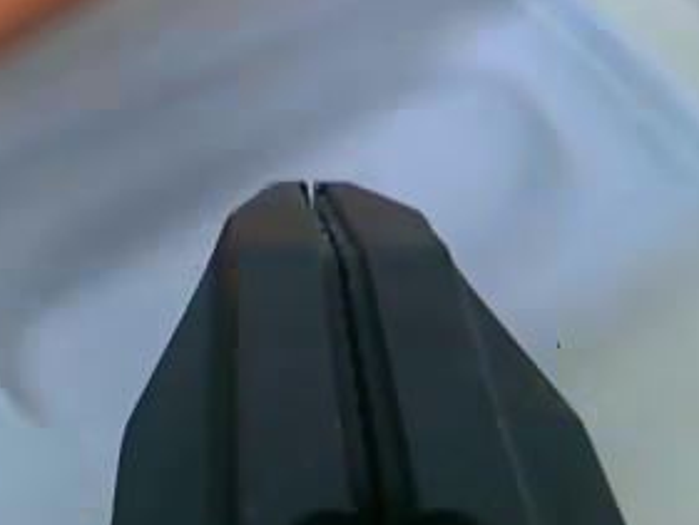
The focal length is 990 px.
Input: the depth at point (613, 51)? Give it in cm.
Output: Roughly 24.5 centimetres.
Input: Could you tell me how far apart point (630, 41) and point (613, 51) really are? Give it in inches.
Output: Roughly 0.2 inches.
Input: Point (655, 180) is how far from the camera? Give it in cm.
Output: Roughly 22.9 centimetres.
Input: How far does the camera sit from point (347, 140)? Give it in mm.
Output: Roughly 224 millimetres.
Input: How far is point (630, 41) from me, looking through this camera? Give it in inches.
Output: Roughly 9.7 inches.
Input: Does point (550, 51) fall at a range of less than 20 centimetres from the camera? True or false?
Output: False.
